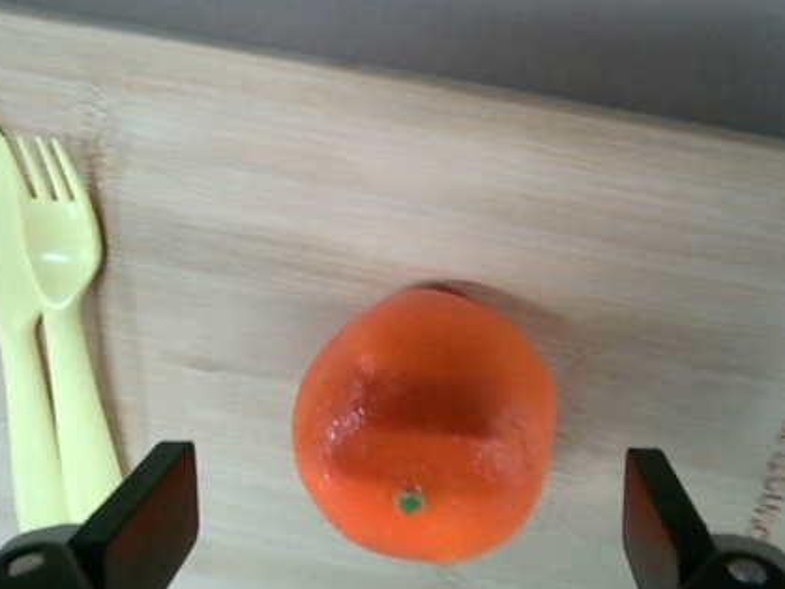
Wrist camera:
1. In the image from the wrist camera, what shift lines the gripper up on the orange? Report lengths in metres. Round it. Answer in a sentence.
The move is 0.00 meters to the right and 0.01 meters up.
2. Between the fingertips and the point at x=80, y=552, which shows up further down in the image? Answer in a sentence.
In the image, the point at x=80, y=552 appears further down.
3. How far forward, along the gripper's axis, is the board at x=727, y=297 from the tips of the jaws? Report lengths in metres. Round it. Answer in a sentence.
I'd say 0.06 meters.
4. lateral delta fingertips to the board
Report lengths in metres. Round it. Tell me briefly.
Probably 0.09 meters to the right.
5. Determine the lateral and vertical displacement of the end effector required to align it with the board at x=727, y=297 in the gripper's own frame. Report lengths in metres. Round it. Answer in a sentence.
The sideways and vertical offset from the gripper's axis to the board at x=727, y=297 is 0.09 meters to the right and 0.03 meters up.
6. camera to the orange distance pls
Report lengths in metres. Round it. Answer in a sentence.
I'd say 0.19 meters.
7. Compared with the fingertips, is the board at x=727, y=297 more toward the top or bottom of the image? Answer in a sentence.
The board at x=727, y=297 is closer to the top edge than the fingertips.
